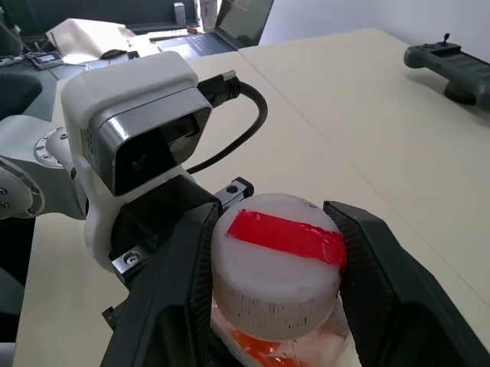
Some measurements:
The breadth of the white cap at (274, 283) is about 3.4 centimeters.
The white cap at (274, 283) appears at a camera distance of 7.4 centimeters.
